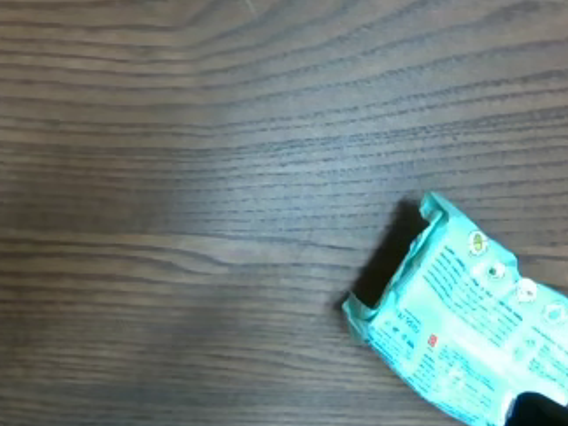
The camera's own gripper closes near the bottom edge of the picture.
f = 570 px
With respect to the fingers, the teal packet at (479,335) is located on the right.
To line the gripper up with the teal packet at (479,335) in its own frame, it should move 4.4 in to the right and 3.3 in down.
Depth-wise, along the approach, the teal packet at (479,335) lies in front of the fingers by 5.2 in.
